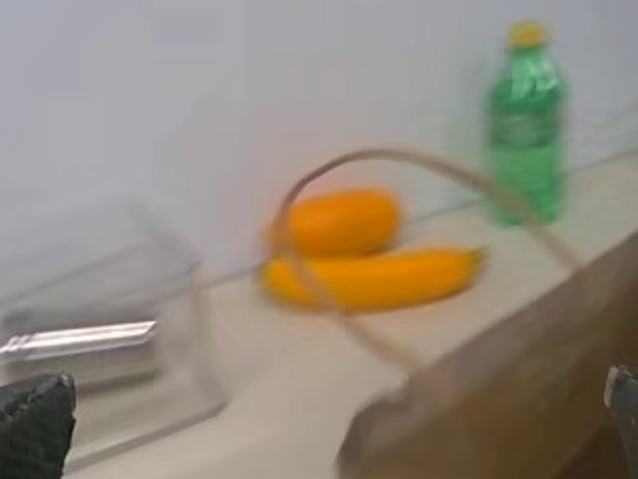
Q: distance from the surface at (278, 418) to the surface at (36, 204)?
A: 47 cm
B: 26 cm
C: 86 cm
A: B
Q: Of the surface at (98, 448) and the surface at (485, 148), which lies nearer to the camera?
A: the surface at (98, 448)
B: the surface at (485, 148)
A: A
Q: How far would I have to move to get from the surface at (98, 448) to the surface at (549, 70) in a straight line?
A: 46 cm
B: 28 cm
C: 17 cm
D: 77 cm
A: A
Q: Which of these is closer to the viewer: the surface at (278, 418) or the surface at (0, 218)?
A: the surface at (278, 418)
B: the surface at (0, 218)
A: A
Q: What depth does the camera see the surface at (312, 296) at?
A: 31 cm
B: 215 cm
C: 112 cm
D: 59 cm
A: D
